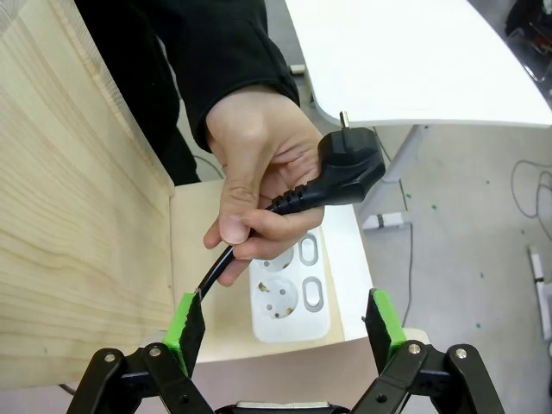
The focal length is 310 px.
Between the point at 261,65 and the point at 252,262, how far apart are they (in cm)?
17.0

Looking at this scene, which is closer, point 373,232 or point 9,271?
point 9,271

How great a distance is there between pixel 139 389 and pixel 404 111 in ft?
1.718

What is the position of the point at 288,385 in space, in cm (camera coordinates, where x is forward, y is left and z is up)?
(31.7, -1.4, -19.4)

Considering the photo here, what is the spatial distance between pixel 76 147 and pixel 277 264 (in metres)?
0.192

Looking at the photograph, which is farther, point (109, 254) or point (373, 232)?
point (373, 232)

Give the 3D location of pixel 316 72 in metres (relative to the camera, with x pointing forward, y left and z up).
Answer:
(0.505, -0.071, 0.248)

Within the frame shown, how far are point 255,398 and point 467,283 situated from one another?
1310mm

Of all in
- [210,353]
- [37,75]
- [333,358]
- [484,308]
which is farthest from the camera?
[484,308]

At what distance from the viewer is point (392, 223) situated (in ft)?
4.360

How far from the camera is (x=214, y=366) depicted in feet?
1.060

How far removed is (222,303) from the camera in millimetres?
303

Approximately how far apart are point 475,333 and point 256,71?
148.1 cm

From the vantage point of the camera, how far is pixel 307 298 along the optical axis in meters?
0.268

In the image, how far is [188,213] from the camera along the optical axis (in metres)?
0.337

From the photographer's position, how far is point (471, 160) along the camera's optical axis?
4.923ft

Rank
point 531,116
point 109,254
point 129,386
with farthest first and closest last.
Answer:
1. point 531,116
2. point 109,254
3. point 129,386

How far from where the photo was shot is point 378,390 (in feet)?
0.237

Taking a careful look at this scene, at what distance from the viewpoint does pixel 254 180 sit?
0.599 ft

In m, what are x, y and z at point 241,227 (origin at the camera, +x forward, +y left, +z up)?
(0.157, 0.018, -0.006)

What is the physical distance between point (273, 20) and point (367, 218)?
65.27 inches

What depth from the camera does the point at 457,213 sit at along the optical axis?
1.379 meters

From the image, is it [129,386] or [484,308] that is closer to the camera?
[129,386]
